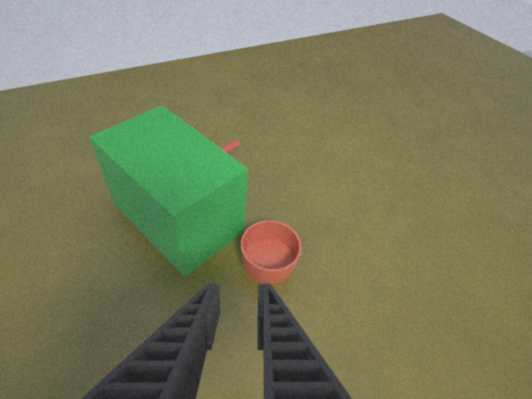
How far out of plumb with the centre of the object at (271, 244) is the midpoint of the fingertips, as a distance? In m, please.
0.09
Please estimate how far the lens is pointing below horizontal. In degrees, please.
48
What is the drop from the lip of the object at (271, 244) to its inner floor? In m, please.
0.02
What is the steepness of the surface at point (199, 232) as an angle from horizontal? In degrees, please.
90
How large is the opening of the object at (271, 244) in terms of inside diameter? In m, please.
0.05
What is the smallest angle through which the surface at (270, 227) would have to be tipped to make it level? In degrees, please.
88
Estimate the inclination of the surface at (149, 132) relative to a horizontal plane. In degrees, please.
0
